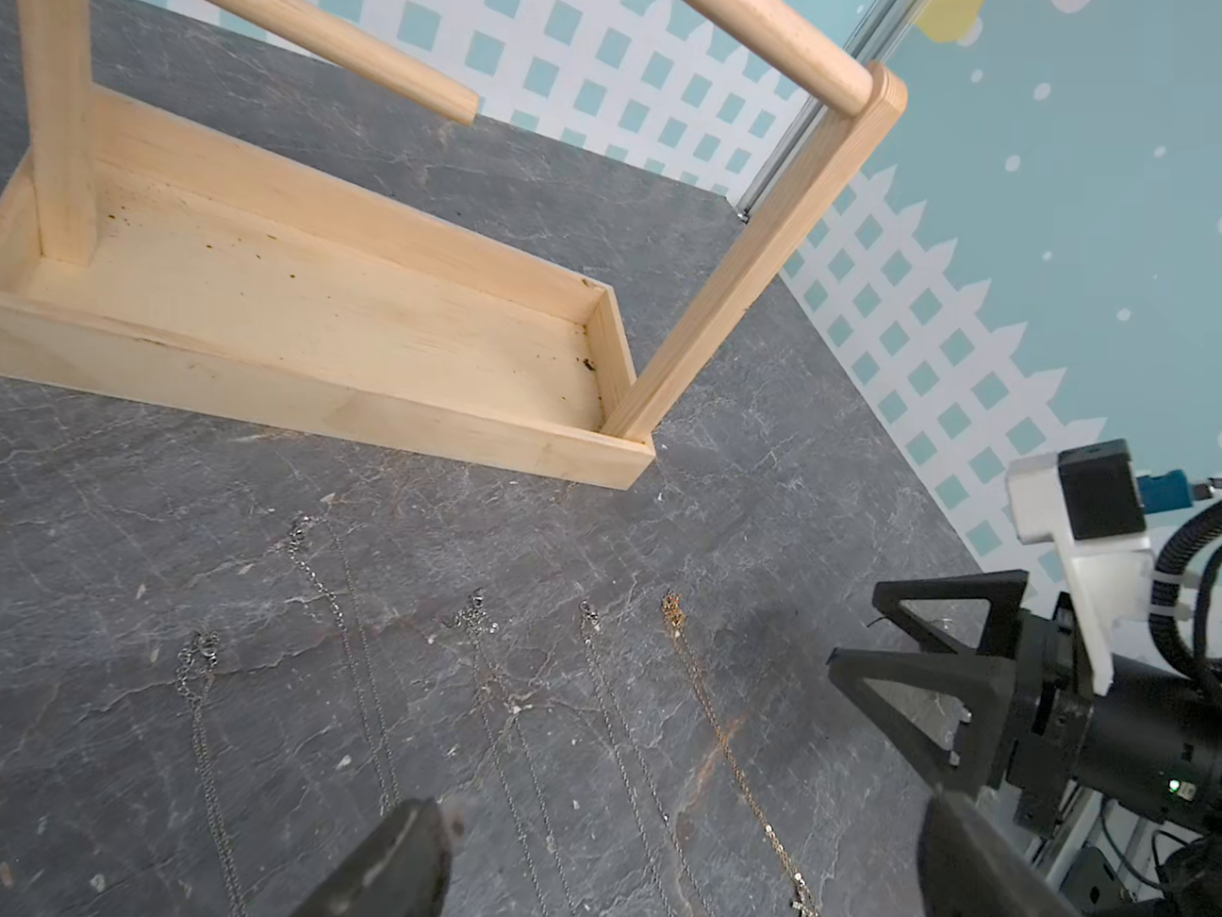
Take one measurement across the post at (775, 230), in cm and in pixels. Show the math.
Real size ≈ 21.4 cm
Edge pixels: (620, 437), (893, 75)
Apparent size = √((893 - 620)² + (437 - 75)²) = 453 px
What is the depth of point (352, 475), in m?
0.31
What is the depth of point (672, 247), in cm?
66.1
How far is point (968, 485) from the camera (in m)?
0.73
